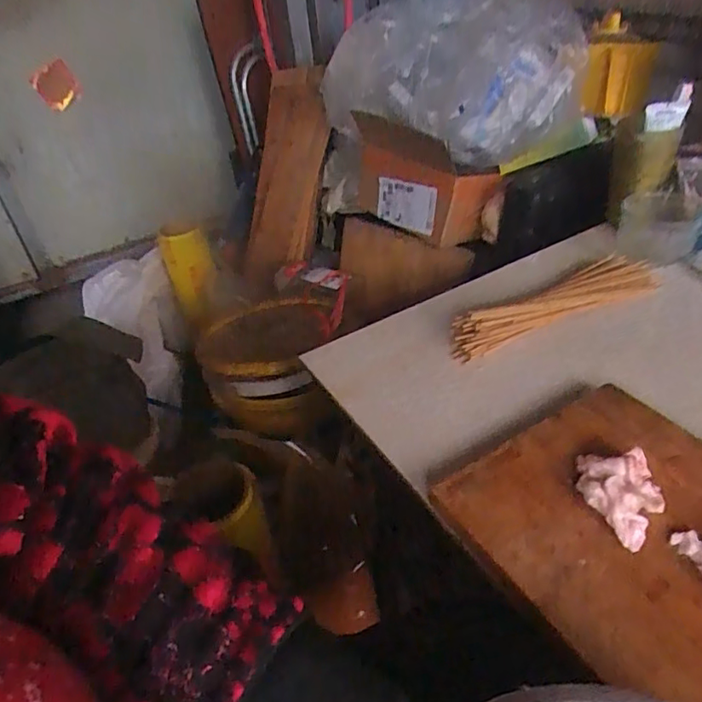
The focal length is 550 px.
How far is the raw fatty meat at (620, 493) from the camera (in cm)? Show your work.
Edge pixels: (633, 447), (633, 552)
Real size ≈ 7.7 cm
Size in pixels = 552 − 447 = 105 px
Depth = focal length × real size / size in pixels = 550 × 7.7 / 105 = 40.3 cm
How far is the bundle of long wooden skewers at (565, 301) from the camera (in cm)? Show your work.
Edge pixels: (451, 341), (649, 265)
Real size ≈ 23.6 cm
Size in pixels = √((649 − 451)² + (341 − 265)²) = 212 px
Depth = focal length × real size / size in pixels = 550 × 23.6 / 212 = 61.2 cm
